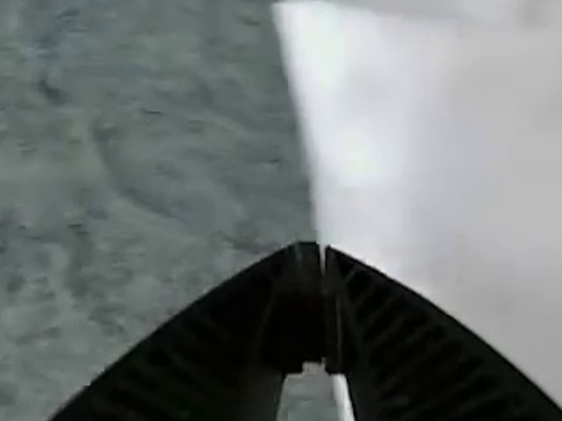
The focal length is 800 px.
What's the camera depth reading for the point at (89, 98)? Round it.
Close to 20 centimetres.
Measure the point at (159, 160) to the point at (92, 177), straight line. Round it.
About 2 centimetres.
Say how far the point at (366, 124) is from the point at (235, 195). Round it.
Just about 4 centimetres.
